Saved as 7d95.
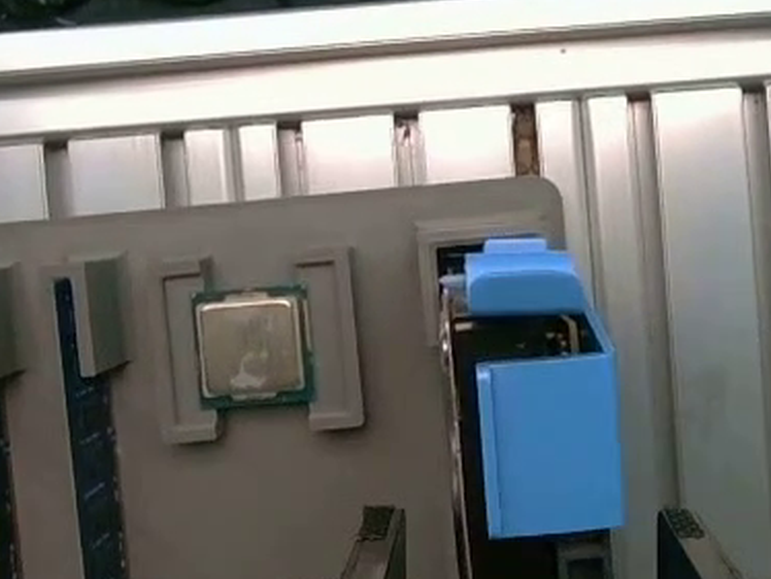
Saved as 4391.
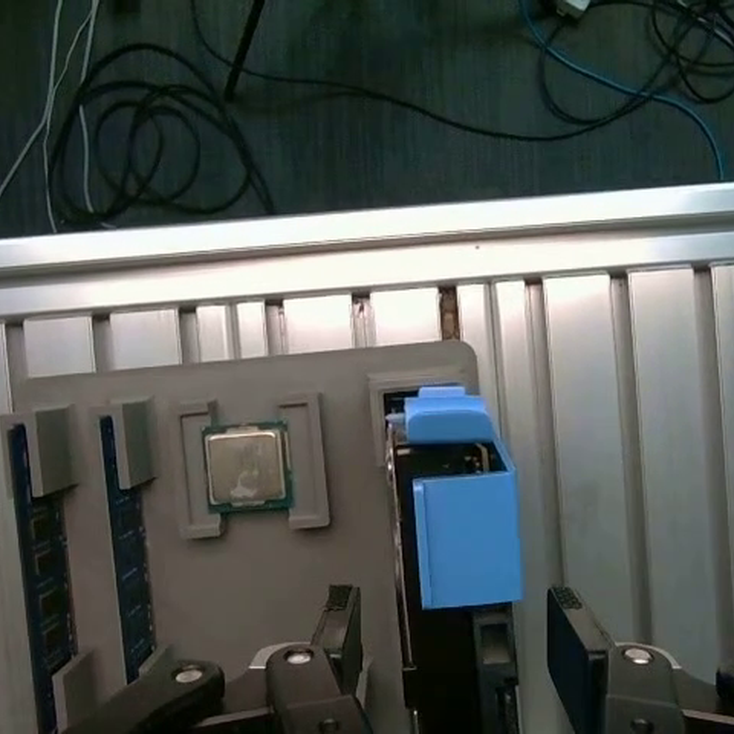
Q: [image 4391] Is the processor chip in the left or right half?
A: Left.
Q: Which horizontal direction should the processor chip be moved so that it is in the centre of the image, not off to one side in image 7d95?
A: Right.
